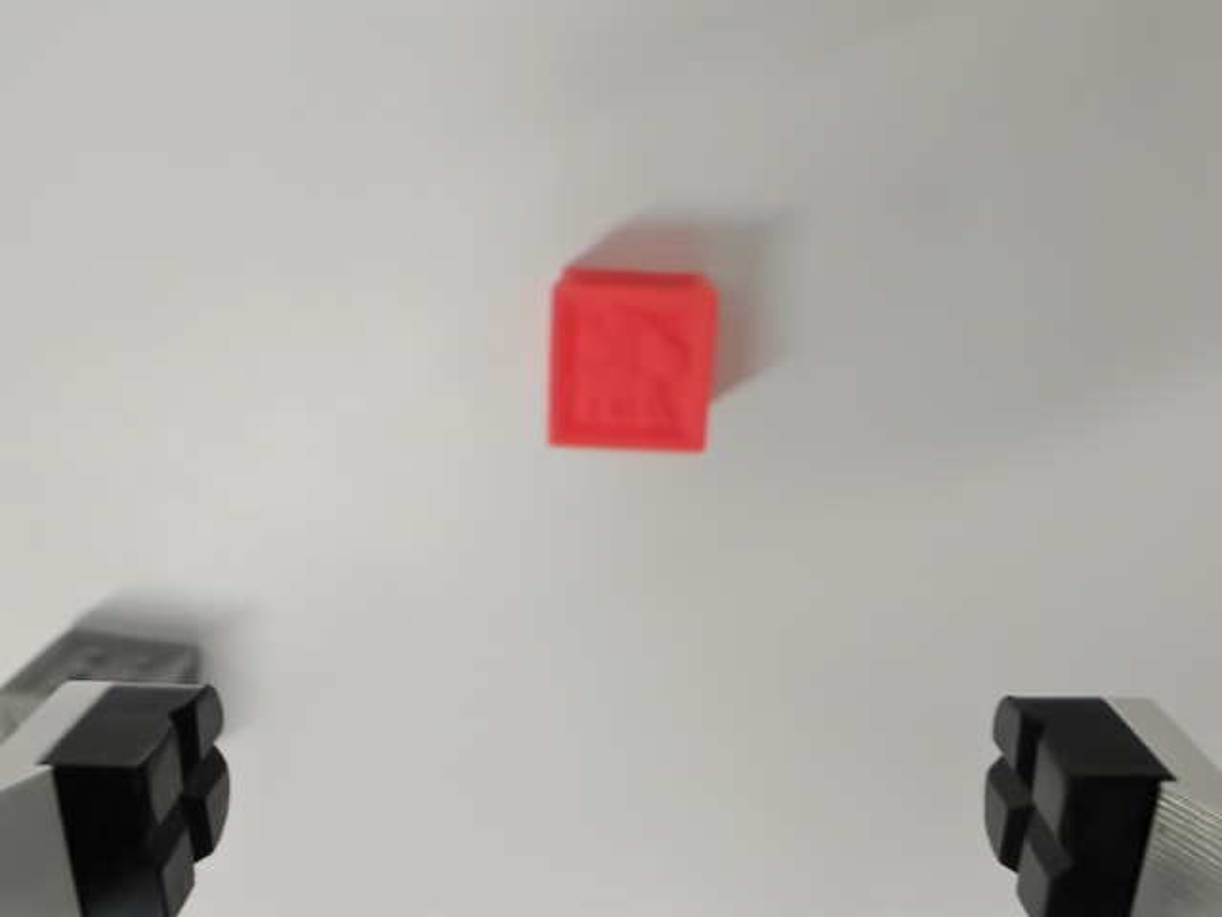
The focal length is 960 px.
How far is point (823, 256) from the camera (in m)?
0.359
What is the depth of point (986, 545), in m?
0.390
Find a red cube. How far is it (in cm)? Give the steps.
Location: (634, 335)
Edge pixels: (553, 356), (711, 364)
Size in the image = sqrt((711 - 553)^2 + (364 - 356)^2) = 158 px
Actual size: about 5.2 cm
Depth = focal length * actual size / size in the image = 960 * 5.2 / 158 = 31.6 cm
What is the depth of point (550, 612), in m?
0.401
